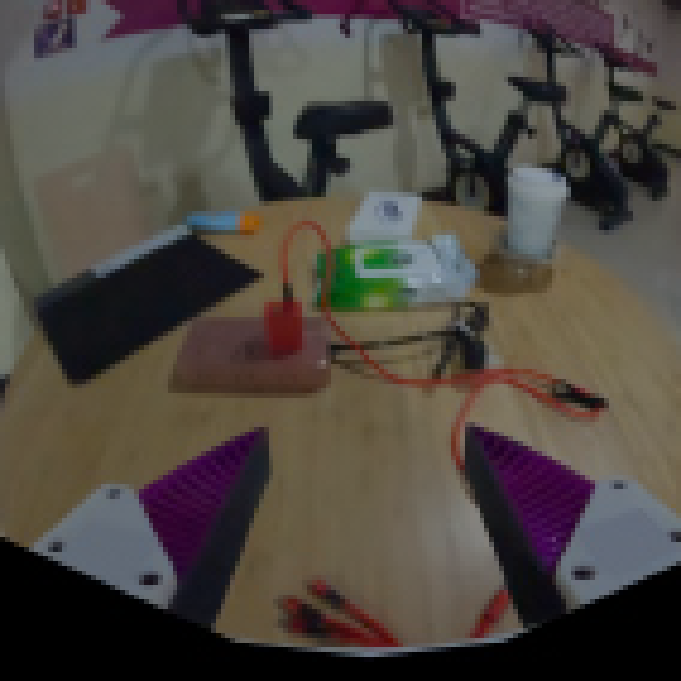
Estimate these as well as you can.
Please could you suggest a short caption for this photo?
Gripper over a cluttered wooden table
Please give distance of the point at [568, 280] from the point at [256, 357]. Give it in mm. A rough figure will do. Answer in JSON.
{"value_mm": 469}
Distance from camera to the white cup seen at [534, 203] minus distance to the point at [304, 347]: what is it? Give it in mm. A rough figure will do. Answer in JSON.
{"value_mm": 71}
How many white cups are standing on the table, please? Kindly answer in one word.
One
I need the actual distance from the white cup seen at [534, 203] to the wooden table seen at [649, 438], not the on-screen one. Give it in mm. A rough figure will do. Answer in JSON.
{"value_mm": 345}
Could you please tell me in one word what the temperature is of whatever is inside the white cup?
Unknown
